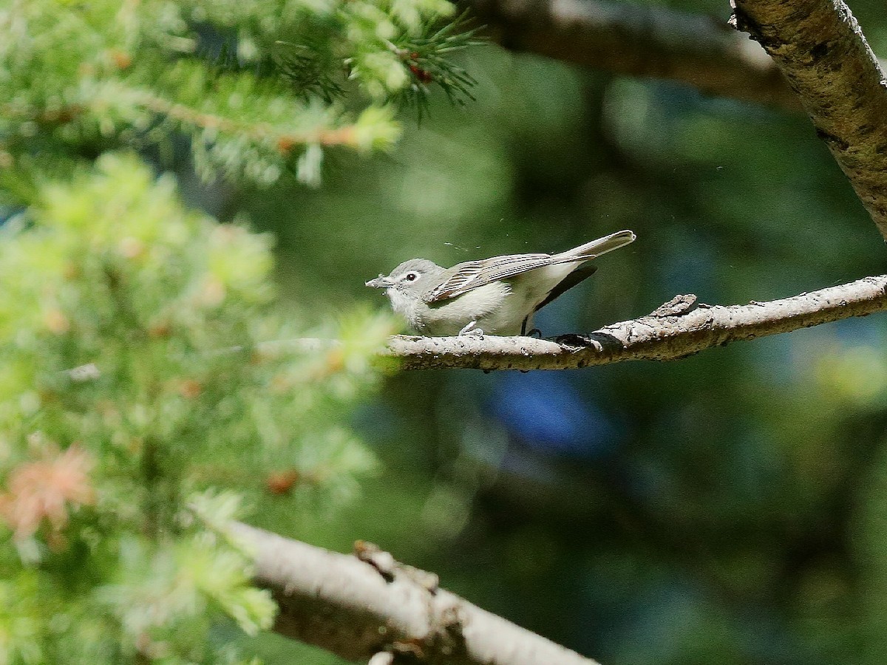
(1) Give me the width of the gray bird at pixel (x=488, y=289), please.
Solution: ~3.8cm
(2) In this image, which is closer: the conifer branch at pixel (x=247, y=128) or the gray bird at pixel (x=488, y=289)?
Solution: The conifer branch
